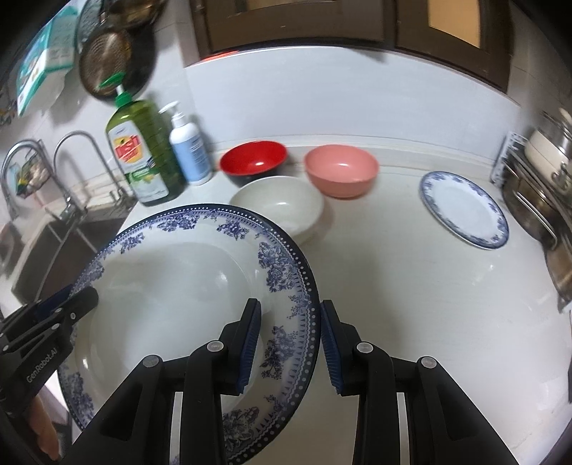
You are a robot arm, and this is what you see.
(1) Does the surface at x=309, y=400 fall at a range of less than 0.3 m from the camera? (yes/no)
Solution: yes
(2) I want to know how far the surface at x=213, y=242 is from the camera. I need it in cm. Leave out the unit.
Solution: 16.1
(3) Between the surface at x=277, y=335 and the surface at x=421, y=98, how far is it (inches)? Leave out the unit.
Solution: 17.2
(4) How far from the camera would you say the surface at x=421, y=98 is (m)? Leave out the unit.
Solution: 0.282
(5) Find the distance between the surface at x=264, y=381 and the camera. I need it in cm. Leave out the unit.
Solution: 9.2
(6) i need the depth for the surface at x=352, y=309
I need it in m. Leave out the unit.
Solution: 0.227
